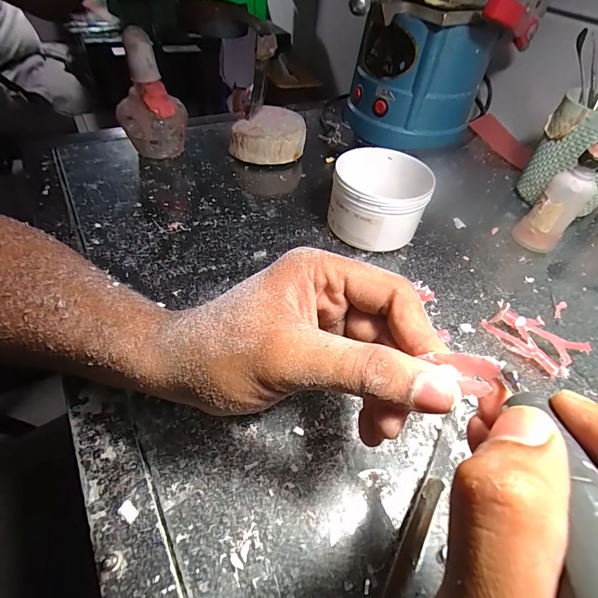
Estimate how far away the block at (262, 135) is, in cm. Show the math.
Edge pixels: (230, 135), (306, 135)
True size ≈ 9.6 cm
Size in the image = 306 - 230 = 76 px
Focal length ≈ 350 px
Depth = focal length · true size / size in the image = 350 · 9.6 / 76 = 44.2 cm
